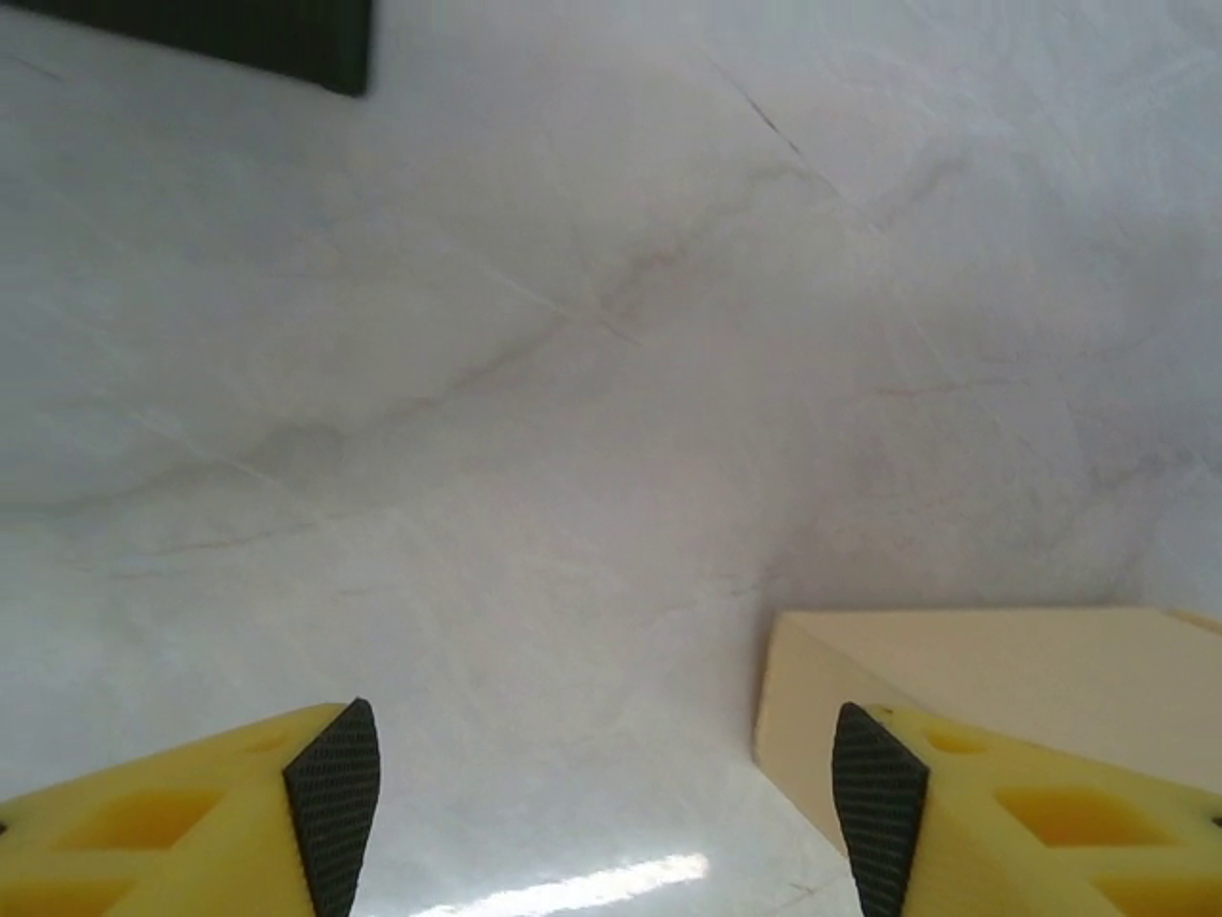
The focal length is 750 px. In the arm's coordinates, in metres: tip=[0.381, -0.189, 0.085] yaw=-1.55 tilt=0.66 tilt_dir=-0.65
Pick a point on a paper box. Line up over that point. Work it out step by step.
Paper box: pixel (995, 669)
Spot straight below the gripper: (462, 650)
Offset right in the picture ≈ 0.108 m
Offset up in the picture ≈ -0.007 m
Picture right, in the arm's axes = (cos(yaw), sin(yaw)) = (cos(-1.55), sin(-1.55)) = (0.021, -1.000)
Picture up, in the arm's axes = (-sin(yaw), cos(yaw)) = (1.000, 0.021)
Move = offset right · picture right + offset up · picture up = 0.108 · (0.021, -1.000) + (-0.007) · (1.000, 0.021) = (-0.005, -0.108) m
Goal = tip + move = (0.381, -0.189) + (-0.005, -0.108) = (0.376, -0.297) m
Length of the move = √((-0.005)² + (-0.108)²) = 0.108 m
Lined up already (within 0.02 m)? 0.108 ≥ 0.02, so no
